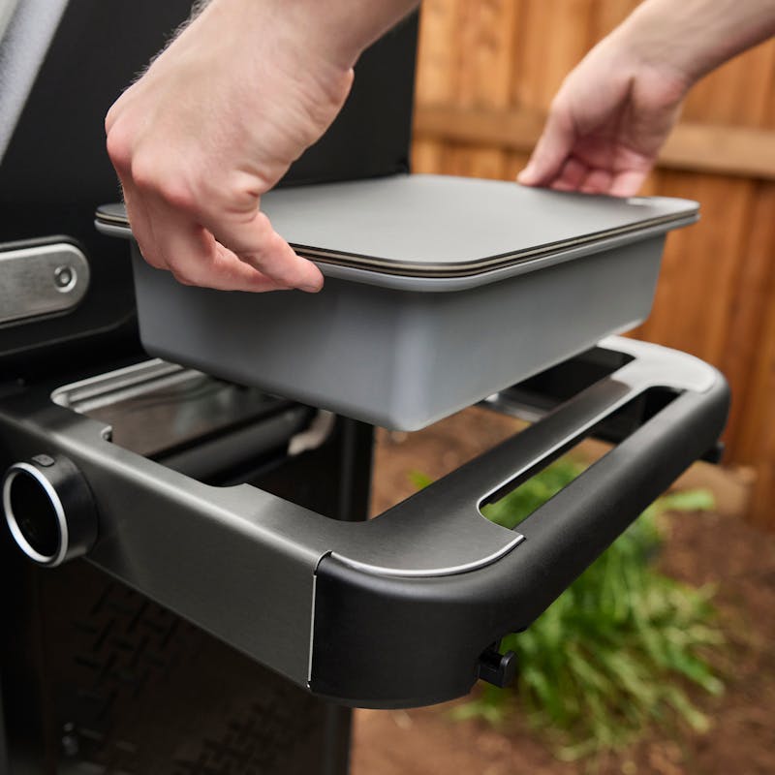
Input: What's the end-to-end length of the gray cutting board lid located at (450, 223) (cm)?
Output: Roughly 40.0 centimetres at its longest.
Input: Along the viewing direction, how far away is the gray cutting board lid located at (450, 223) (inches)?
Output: That's 34.9 inches.
